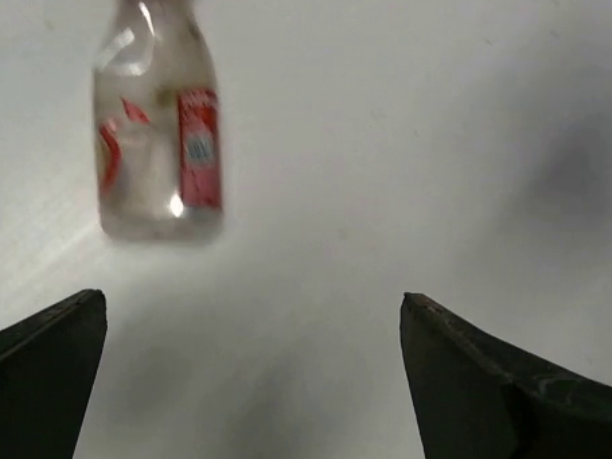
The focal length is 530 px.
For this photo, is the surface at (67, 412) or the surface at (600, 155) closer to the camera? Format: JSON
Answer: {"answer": "surface at (67, 412)"}
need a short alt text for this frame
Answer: Clear bottle on a pale surface, seen past dark gripper fingers
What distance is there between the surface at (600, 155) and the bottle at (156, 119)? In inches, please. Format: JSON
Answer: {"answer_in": 11.6}
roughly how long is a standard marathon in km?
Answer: about 42.2 km
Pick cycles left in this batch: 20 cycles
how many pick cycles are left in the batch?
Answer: 20 cycles
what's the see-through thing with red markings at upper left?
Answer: a clear bottle
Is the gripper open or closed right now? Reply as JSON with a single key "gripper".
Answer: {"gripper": "open"}
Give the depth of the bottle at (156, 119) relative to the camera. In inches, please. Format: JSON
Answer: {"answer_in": 9.2}
